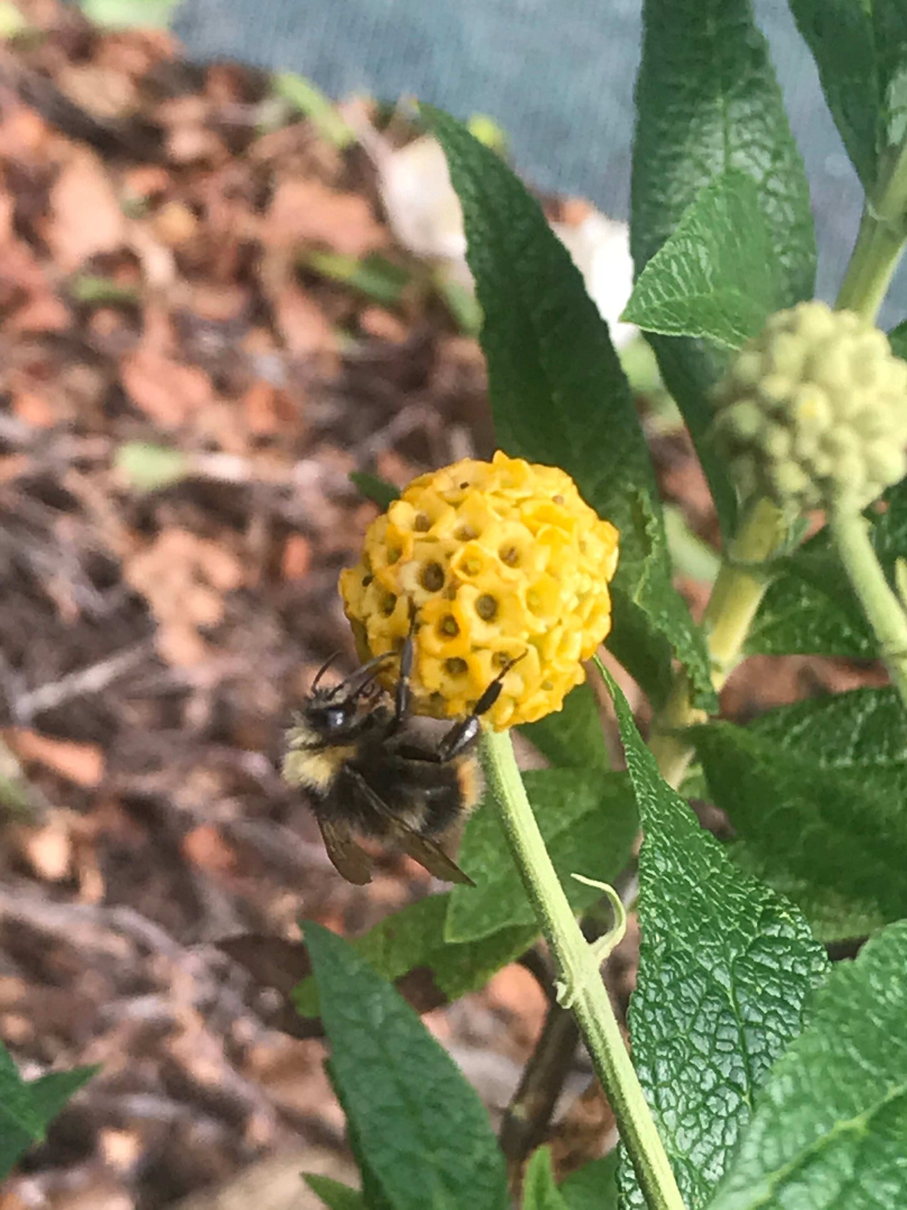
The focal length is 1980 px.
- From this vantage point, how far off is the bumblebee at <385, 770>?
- 146 mm.
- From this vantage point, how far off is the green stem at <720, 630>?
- 145 mm.
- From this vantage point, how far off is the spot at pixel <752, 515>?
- 138 mm.
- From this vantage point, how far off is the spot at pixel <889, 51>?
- 133 mm.
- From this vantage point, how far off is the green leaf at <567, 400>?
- 144 mm.
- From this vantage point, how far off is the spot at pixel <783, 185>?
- 142 mm.
